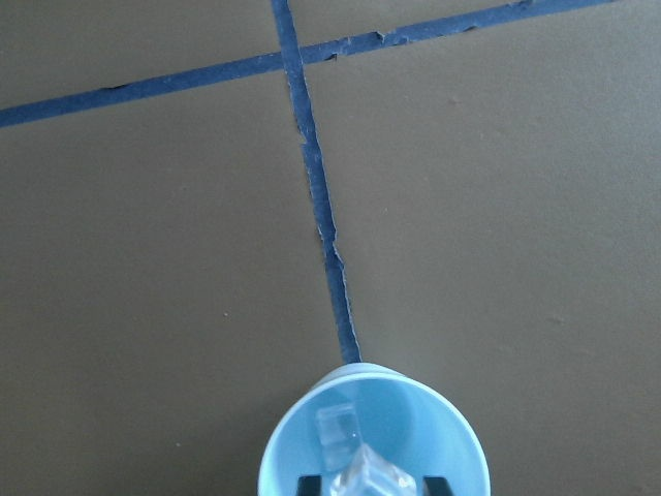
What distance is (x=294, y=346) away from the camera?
24.7 centimetres

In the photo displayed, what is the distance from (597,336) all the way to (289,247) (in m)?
0.165

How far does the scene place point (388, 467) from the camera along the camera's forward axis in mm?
188

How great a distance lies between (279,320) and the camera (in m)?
0.248

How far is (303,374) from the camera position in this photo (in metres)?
0.246

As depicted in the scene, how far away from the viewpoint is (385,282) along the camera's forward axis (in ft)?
0.814

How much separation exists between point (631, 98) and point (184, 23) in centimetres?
24.3

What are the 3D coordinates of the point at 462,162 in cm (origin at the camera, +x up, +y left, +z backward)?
(4.4, -6.9, -25.2)

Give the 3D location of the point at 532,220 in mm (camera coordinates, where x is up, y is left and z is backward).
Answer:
(14, -105, -250)

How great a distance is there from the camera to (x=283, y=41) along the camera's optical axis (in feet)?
0.845

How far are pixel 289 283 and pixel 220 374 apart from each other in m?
0.059

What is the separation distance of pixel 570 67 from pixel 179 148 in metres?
0.213

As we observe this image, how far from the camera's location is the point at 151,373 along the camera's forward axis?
0.810 feet

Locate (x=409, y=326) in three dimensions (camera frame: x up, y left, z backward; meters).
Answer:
(-0.041, -0.040, -0.247)

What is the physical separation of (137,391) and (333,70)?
0.197 meters

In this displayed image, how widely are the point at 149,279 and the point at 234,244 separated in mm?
48

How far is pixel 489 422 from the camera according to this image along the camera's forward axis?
0.796ft

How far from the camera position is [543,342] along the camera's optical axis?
245mm
